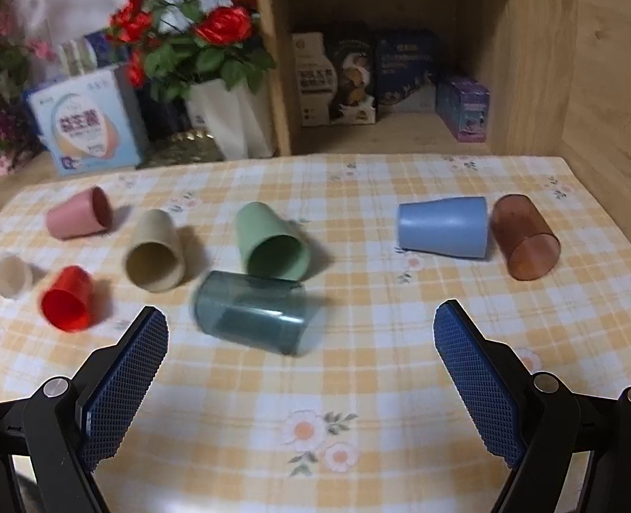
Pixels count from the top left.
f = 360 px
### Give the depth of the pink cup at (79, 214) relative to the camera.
The camera is 47.2cm from the pink cup at (79, 214).

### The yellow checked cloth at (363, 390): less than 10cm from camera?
No.

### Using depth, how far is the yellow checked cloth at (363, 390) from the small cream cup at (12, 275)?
I get 49.9cm.

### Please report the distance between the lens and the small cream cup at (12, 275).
Roughly 39.9cm.

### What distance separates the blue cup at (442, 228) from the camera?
39.5cm.

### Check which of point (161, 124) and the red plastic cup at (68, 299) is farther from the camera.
Point (161, 124) lies farther out.

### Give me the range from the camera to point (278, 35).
Point (278, 35) sits about 52.6cm away.

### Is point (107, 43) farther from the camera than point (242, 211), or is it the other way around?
I'd go with point (107, 43).

